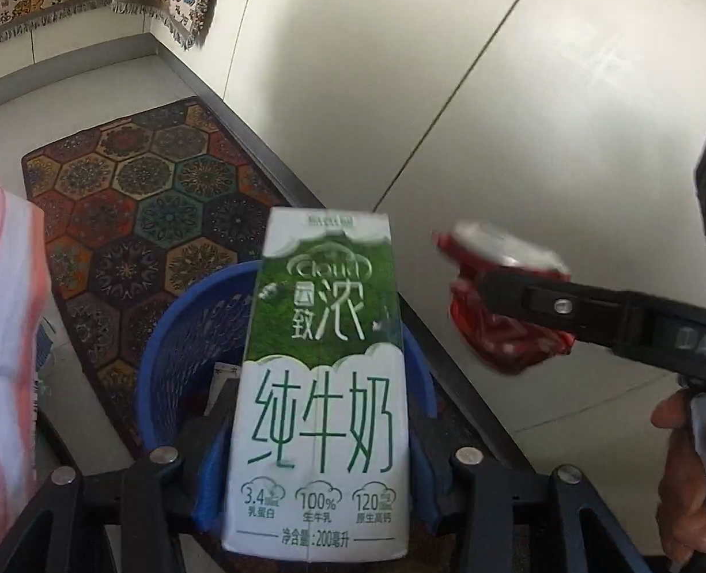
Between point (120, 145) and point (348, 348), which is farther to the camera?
point (120, 145)

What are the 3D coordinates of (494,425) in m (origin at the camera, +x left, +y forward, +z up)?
(-0.252, 0.547, -0.238)

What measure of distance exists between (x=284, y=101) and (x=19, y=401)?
0.556 meters

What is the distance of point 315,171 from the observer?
0.562 metres

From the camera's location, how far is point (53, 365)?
371 mm

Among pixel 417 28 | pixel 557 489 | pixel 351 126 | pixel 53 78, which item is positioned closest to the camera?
pixel 557 489

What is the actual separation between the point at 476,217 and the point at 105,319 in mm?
542

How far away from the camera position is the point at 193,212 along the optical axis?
0.594 metres

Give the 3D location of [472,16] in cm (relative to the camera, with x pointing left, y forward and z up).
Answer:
(-13.6, 27.8, 28.3)

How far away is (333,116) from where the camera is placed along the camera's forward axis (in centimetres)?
47.8

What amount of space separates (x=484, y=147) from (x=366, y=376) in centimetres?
35.1

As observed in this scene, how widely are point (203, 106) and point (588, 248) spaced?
2.832 feet

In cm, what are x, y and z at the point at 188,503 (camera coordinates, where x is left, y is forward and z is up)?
(3.4, 5.9, -4.7)

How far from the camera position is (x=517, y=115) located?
31.1 cm

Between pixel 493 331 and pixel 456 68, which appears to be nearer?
pixel 493 331

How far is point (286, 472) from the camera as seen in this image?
2.97 inches

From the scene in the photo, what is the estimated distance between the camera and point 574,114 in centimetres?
26.9

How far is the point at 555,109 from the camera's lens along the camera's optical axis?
10.98 inches

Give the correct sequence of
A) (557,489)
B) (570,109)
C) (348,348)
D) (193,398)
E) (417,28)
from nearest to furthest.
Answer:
(557,489)
(348,348)
(570,109)
(417,28)
(193,398)

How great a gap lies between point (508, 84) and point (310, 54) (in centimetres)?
29.5

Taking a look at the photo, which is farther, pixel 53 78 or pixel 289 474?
pixel 53 78

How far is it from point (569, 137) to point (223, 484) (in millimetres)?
384

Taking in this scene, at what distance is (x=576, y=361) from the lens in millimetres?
389
